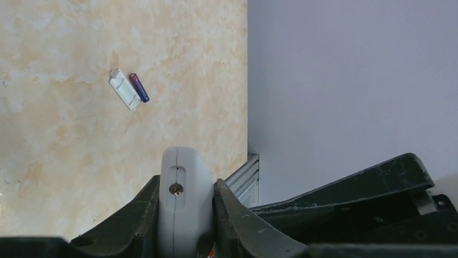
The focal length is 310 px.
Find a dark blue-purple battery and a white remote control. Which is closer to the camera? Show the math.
Dark blue-purple battery: pixel (139, 88), depth ≈ 41.0 cm
White remote control: pixel (186, 188), depth ≈ 11.1 cm
Compare the depths: 11.1 < 41.0
Answer: white remote control
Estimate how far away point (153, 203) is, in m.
0.107
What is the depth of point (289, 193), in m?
0.839
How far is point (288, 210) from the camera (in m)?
0.180
